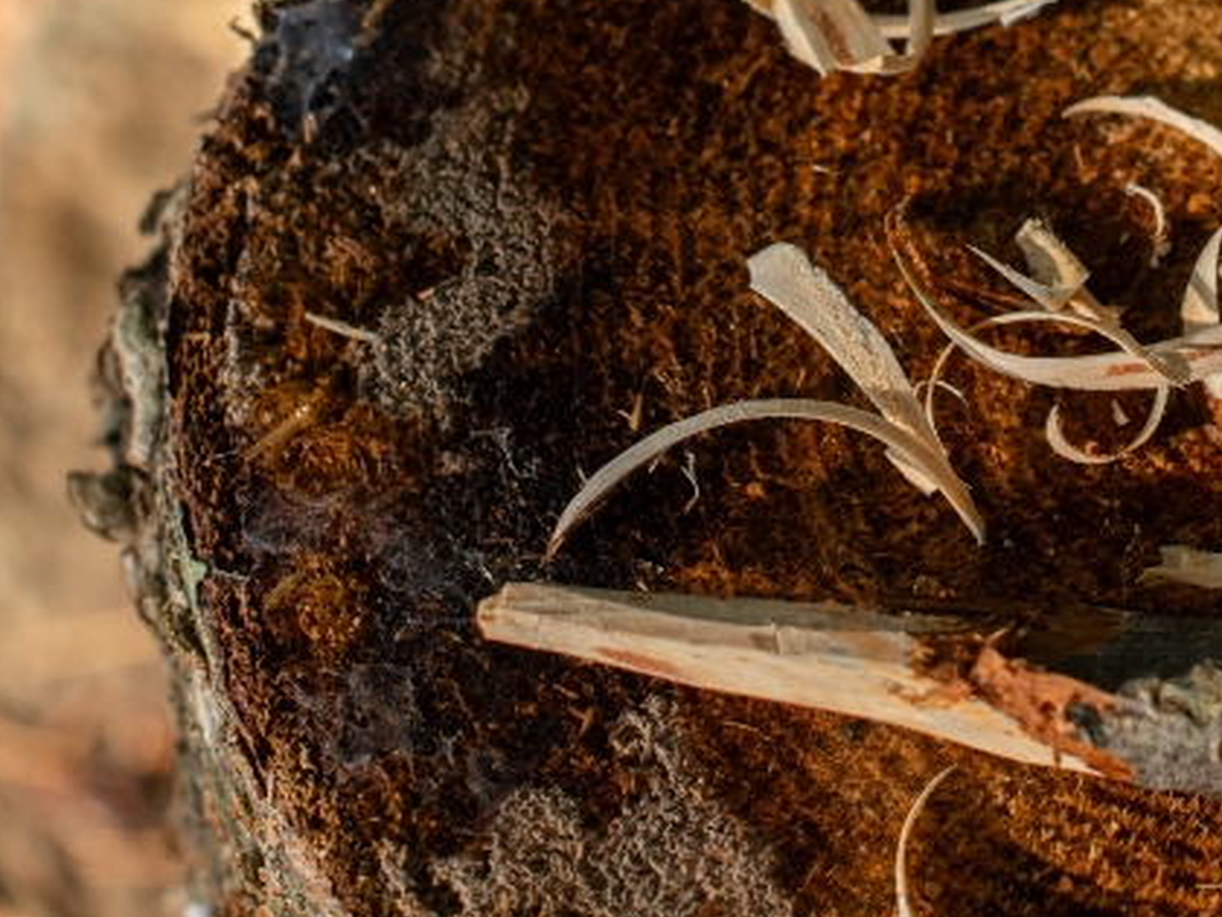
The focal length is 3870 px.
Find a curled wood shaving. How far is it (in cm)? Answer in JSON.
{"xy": [757, 414], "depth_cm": 37.1}
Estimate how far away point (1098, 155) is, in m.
0.40
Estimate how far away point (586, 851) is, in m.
0.35
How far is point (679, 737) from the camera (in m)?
0.36
